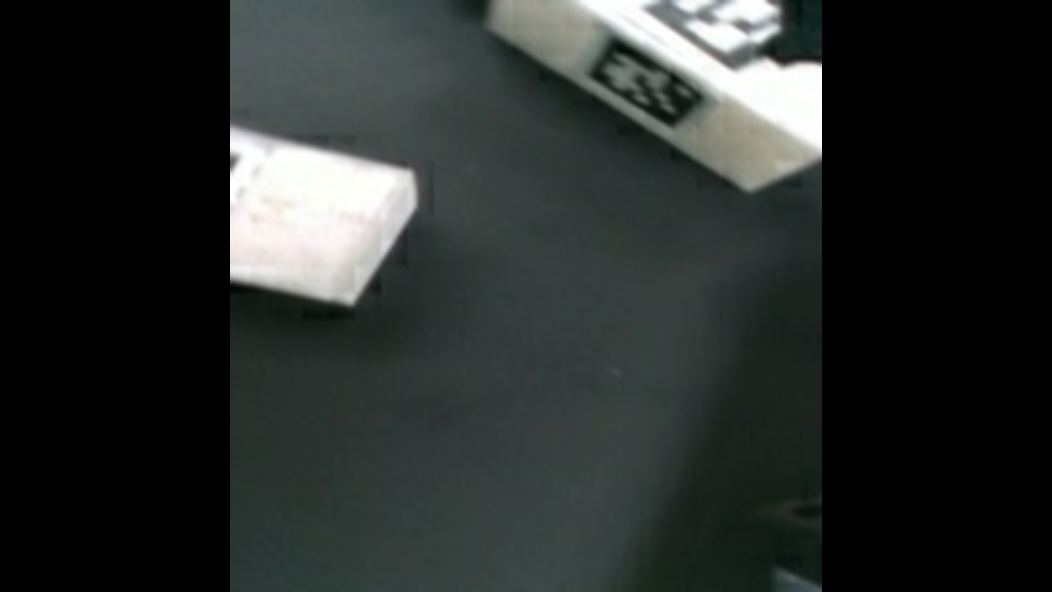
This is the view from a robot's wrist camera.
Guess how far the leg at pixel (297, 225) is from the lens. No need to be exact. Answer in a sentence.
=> The camera is 0.11 metres from the leg at pixel (297, 225).
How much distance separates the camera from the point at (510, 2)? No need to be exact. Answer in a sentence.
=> It's 0.14 metres away.
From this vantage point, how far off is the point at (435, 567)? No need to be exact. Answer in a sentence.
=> The point at (435, 567) sits about 0.14 metres away.
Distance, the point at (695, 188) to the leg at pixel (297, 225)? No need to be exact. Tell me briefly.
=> Roughly 0.07 metres.
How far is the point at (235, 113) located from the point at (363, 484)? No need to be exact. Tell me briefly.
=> roughly 0.10 metres
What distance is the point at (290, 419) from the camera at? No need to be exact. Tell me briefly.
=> About 0.14 metres from the camera.
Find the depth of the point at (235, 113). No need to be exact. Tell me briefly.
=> Somewhere near 0.15 metres.
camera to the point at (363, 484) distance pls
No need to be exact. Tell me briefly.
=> Maybe 0.14 metres.
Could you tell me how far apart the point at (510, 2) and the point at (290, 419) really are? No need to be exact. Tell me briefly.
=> Somewhere around 0.11 metres.
